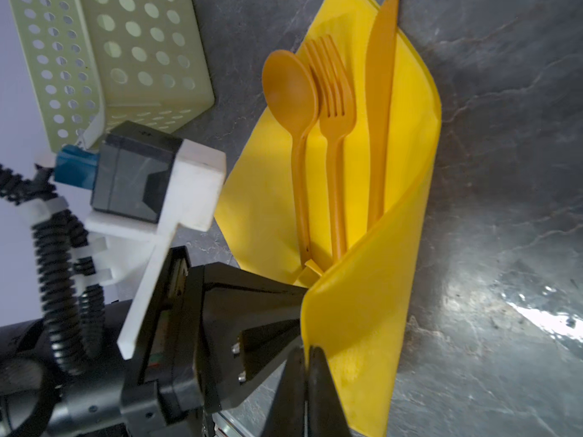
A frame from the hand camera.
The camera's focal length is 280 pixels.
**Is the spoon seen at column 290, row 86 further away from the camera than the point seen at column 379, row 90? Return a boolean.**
true

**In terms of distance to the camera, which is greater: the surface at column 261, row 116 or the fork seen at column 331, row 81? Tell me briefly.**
the surface at column 261, row 116

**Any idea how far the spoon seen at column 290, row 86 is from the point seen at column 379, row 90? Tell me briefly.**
Around 5 cm.

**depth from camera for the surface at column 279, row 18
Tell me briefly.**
Approximately 17 cm.

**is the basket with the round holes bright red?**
No, it's pale green.

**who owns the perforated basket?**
I can't tell from the photo who owns it.

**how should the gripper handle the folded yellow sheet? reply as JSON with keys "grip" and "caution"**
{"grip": "light pinch on the folded edge", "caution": "move slowly so nothing slides out"}

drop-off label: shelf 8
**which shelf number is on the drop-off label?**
The drop-off label says shelf 8.

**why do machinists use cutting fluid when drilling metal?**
It cools and lubricates the cut, so the drill bit lasts longer and cuts cleaner.

